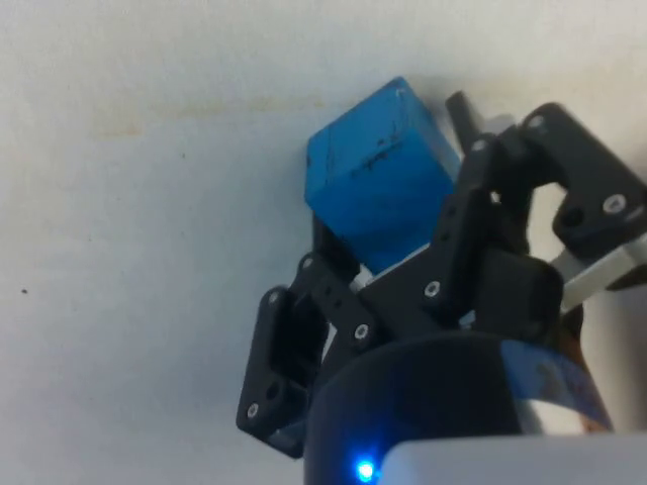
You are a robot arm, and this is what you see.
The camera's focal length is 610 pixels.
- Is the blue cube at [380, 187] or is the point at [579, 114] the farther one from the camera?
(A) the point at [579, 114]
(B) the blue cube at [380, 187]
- (A)
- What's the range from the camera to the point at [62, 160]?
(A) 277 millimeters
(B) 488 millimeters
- (A)
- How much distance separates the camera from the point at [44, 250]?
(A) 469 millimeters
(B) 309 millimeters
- (B)
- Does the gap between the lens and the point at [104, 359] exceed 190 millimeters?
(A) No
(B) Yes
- (B)
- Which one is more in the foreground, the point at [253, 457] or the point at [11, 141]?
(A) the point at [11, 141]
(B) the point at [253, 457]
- (A)
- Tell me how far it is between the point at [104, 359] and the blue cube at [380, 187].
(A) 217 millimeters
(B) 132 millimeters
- (A)
